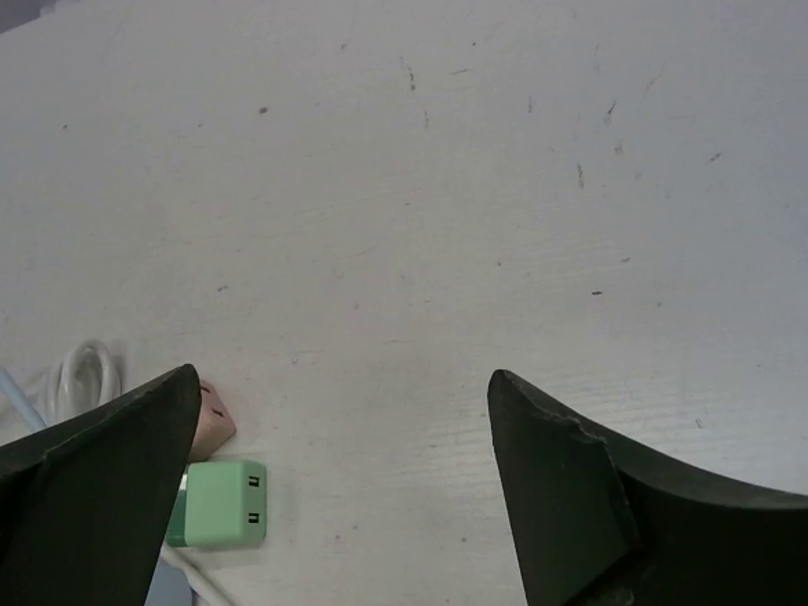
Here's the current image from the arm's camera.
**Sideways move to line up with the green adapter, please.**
66mm to the left

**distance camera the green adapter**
265mm

